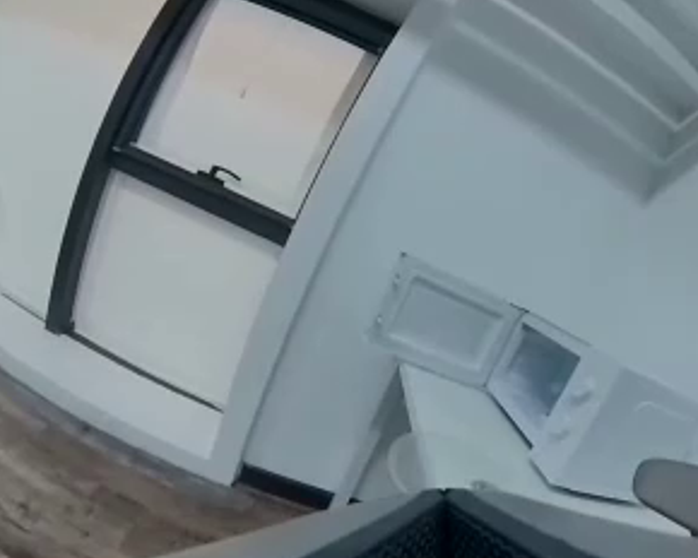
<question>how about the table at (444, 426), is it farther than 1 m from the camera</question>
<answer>no</answer>
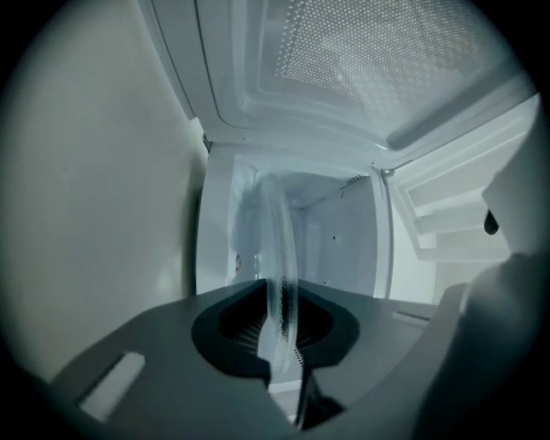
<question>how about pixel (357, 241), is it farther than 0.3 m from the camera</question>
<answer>no</answer>
